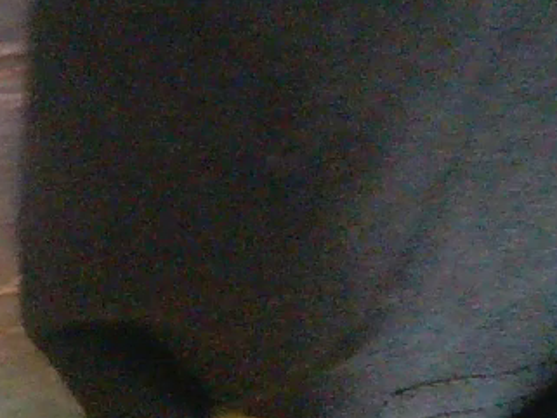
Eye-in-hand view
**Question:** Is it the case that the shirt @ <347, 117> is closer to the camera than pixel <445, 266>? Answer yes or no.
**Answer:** Yes.

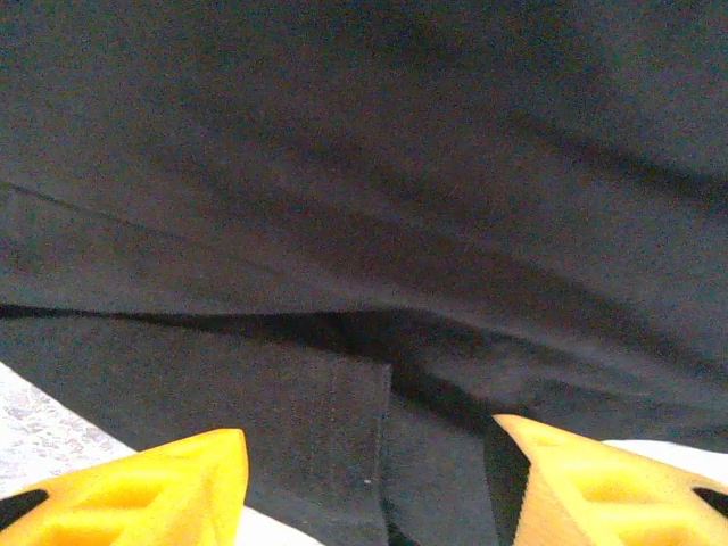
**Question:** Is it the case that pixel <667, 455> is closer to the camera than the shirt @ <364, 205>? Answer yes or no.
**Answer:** No.

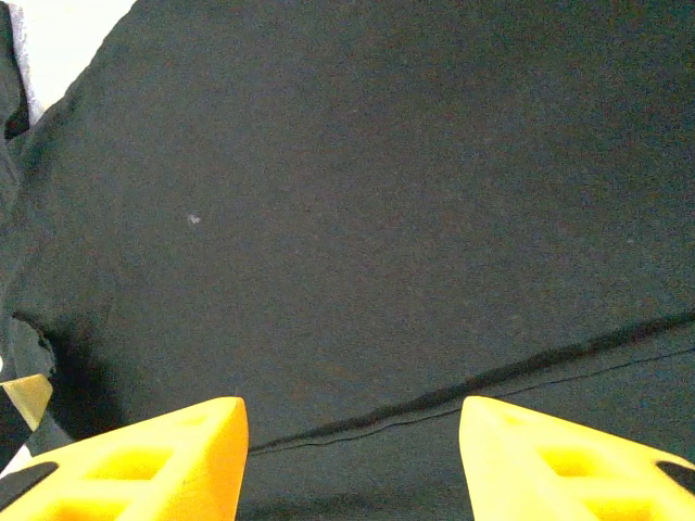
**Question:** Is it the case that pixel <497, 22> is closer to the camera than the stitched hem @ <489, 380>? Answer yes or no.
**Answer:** Yes.

